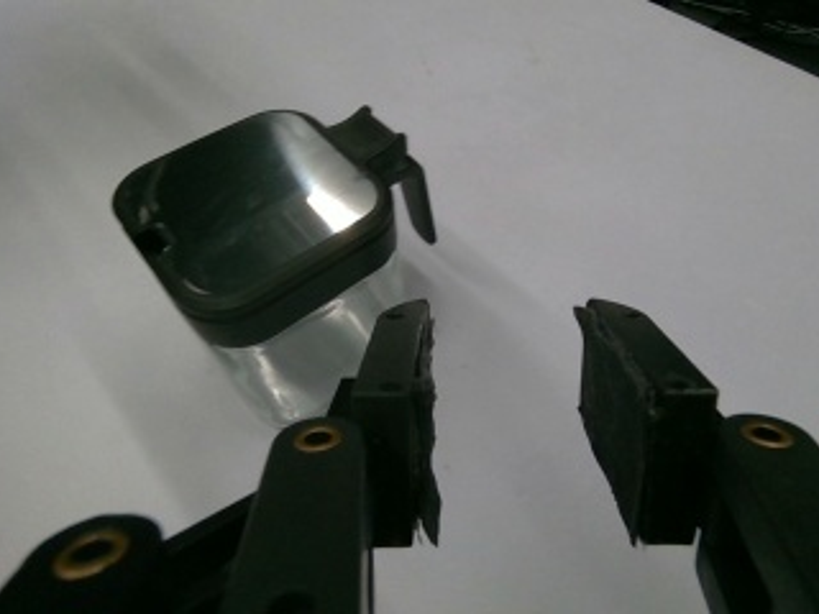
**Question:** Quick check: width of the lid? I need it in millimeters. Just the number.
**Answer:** 91

